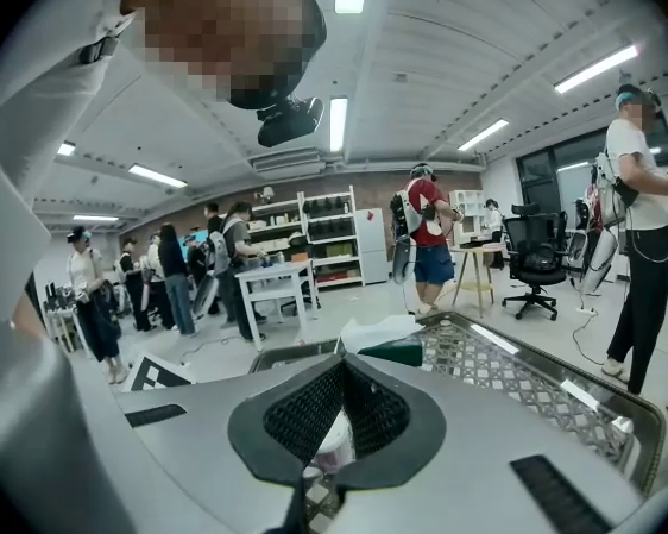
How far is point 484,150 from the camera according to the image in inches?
127.48

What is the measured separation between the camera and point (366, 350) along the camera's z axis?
1.019 ft

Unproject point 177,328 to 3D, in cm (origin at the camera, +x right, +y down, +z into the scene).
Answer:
(-253.6, 99.4, 230.9)

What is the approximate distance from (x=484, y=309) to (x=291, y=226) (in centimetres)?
361.0

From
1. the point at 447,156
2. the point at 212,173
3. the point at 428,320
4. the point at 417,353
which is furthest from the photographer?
the point at 447,156

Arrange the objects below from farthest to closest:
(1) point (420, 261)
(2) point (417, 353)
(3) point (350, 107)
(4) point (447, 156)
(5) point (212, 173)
1. (4) point (447, 156)
2. (5) point (212, 173)
3. (3) point (350, 107)
4. (1) point (420, 261)
5. (2) point (417, 353)

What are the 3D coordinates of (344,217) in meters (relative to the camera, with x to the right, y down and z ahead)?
(0.197, -0.986, 3.458)

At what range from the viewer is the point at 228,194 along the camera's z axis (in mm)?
3953

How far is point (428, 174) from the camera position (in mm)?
1599

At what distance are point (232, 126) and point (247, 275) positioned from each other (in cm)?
238.5

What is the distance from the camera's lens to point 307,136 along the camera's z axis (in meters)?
2.75

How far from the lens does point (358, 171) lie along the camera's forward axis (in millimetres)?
3891

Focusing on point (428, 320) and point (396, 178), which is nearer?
point (428, 320)

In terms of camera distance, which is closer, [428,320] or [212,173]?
[428,320]

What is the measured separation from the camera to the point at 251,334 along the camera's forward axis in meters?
1.93

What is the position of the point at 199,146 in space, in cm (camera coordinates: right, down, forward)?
(-229.8, -202.7, 230.5)

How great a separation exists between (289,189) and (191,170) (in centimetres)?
219.2

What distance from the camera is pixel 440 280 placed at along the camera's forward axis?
5.051 ft

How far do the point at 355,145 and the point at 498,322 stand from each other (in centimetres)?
387.9

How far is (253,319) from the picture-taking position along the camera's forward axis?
1.65 metres

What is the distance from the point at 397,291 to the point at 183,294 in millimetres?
3308

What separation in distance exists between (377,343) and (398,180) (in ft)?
14.93
